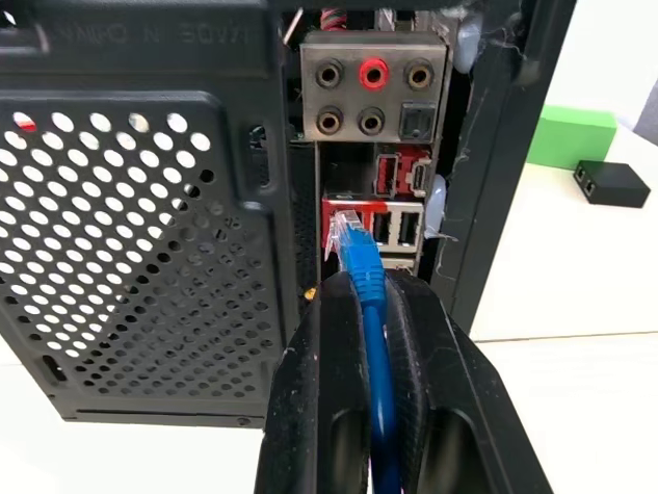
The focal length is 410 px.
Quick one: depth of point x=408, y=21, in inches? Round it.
Approx. 5 in

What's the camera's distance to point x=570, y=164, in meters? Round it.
Approx. 0.45 m

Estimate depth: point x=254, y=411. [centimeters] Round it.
Approx. 20 cm

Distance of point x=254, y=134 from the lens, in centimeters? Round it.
Approx. 12 cm

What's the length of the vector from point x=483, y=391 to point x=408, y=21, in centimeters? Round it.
Approx. 11 cm

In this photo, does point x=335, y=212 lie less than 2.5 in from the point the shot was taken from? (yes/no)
No

